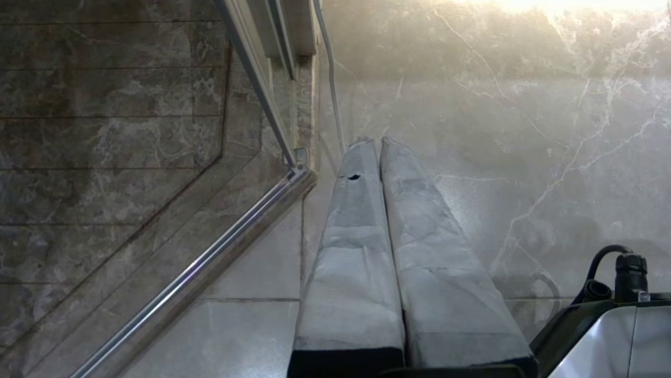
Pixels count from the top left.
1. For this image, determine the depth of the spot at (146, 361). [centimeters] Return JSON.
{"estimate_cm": 57.1}
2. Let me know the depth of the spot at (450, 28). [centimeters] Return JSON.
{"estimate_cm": 69.3}
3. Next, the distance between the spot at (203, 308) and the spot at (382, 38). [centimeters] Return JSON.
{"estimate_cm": 46.7}
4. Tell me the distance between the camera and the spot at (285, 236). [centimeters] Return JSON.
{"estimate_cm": 61.4}
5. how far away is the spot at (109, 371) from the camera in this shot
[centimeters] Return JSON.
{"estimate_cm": 55.5}
